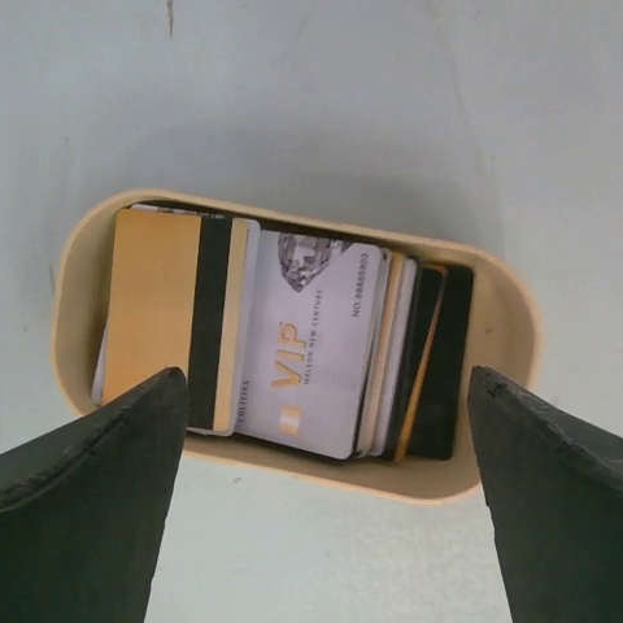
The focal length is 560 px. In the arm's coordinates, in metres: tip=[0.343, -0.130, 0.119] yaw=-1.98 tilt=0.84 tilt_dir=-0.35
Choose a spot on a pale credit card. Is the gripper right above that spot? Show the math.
Pale credit card: at (308, 338)
Spot straight below the gripper: (338, 350)
Offset right in the picture ≈ -0.013 m
Offset up in the picture ≈ 0.004 m
Picture right, in the arm's axes = (cos(yaw), sin(yaw)) = (cos(-1.98), sin(-1.98)) = (-0.398, -0.917)
Picture up, in the arm's axes = (-sin(yaw), cos(yaw)) = (0.917, -0.398)
Move = offset right × picture right + offset up × picture up = -0.013 × (-0.398, -0.917) + 0.004 × (0.917, -0.398) = (0.009, 0.010) m
Goal = tip + move = (0.343, -0.130) + (0.009, 0.010) = (0.352, -0.120) m
Length of the move = √(0.009² + 0.010²) = 0.013 m
Lined up (within 0.02 m)? 0.013 < 0.02, so yes
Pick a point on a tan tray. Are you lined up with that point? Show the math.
Tan tray: at (423, 480)
Spot straight below the gripper: (338, 350)
Offset right in the picture ≈ 0.035 m
Offset up in the picture ≈ -0.055 m
Picture right, in the arm's axes = (cos(yaw), sin(yaw)) = (cos(-1.98), sin(-1.98)) = (-0.398, -0.917)
Picture up, in the arm's axes = (-sin(yaw), cos(yaw)) = (0.917, -0.398)
Move = offset right × picture right + offset up × picture up = 0.035 × (-0.398, -0.917) + (-0.055) × (0.917, -0.398) = (-0.064, -0.010) m
Goal = tip + move = (0.343, -0.130) + (-0.064, -0.010) = (0.279, -0.140) m
Length of the move = √((-0.064)² + (-0.010)²) = 0.065 m
Lined up (within 0.02 m)? 0.065 ≥ 0.02, so no
